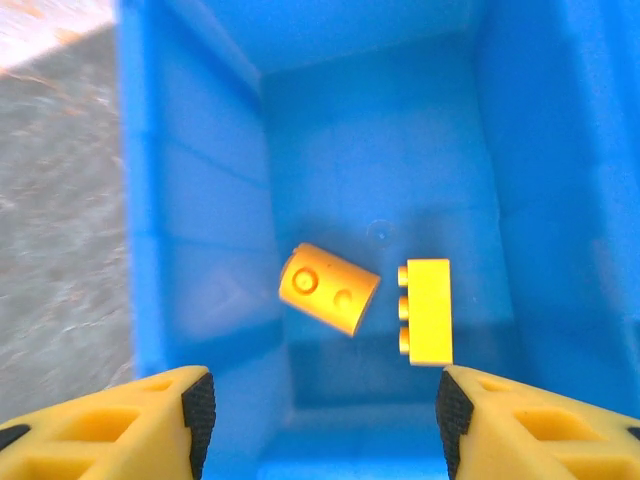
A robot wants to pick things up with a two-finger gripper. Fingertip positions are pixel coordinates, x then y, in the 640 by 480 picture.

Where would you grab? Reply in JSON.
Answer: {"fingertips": [[419, 371], [427, 243]]}

